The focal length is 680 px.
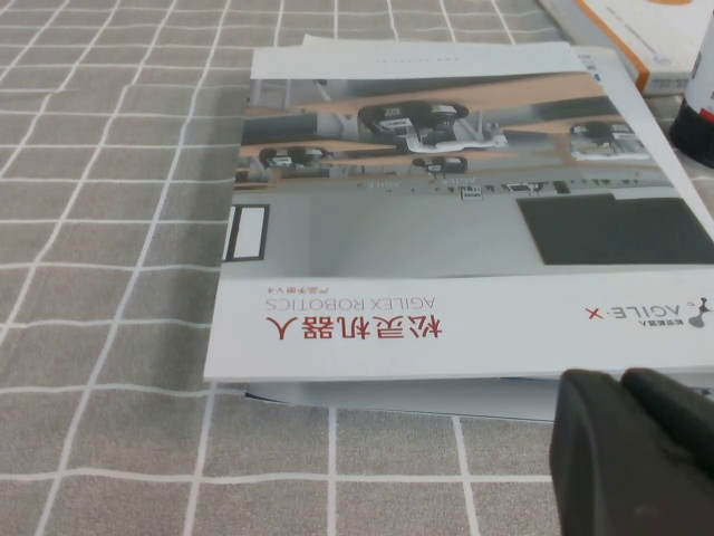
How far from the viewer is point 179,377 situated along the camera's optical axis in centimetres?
28.0

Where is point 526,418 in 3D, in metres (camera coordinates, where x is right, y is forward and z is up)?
(0.062, 0.256, -0.054)

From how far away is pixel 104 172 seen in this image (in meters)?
0.40

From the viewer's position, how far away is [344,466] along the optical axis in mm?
245

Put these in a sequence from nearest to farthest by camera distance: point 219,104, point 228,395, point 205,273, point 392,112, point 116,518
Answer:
point 116,518
point 228,395
point 205,273
point 392,112
point 219,104

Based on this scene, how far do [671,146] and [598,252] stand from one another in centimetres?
15.5

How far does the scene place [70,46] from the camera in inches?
21.00

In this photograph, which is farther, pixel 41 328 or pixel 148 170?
pixel 148 170

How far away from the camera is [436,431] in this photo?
0.26m

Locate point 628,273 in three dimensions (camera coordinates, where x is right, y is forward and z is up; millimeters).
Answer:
(107, 272, 1)

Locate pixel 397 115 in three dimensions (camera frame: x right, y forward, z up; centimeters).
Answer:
(2.1, 38.4, 9.0)

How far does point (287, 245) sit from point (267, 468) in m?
0.10

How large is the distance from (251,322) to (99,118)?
0.25 m

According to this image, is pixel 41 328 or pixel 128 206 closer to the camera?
pixel 41 328

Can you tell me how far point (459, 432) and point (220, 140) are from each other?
25.2cm

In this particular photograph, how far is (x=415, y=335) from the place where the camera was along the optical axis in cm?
25.2

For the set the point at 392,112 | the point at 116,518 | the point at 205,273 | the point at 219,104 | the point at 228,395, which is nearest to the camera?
the point at 116,518

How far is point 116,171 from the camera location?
39.7 centimetres

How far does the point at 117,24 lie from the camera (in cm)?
56.5

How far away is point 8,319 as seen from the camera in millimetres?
310

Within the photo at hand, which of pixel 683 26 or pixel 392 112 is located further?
pixel 683 26

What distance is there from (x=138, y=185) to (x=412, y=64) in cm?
18.6

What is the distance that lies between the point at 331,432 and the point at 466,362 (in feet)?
0.19
